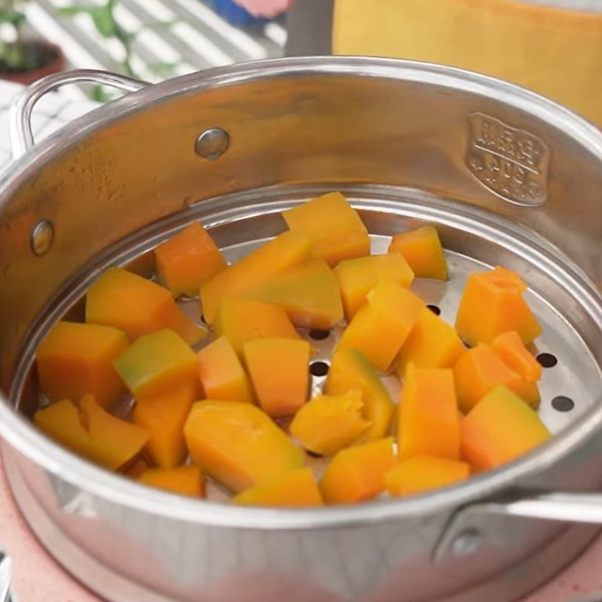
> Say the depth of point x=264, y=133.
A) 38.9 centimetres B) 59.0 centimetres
B) 59.0 centimetres
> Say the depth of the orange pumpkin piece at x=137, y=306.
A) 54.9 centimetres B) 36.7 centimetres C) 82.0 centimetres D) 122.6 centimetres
A) 54.9 centimetres
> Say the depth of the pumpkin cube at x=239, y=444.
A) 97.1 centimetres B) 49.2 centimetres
B) 49.2 centimetres
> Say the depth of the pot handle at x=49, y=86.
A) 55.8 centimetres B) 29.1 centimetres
A) 55.8 centimetres
